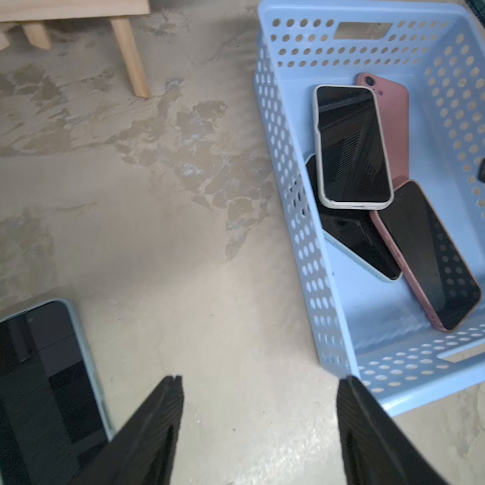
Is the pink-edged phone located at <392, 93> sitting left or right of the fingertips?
right
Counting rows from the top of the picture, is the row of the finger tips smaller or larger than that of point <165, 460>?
smaller
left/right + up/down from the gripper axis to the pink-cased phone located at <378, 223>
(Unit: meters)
right 0.122 m, down 0.031 m
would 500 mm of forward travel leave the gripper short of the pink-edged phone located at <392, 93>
no
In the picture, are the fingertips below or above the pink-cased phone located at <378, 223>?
below
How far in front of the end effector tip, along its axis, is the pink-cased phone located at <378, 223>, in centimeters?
20.0 cm
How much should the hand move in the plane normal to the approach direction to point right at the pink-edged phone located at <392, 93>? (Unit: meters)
right 0.162 m, up 0.083 m
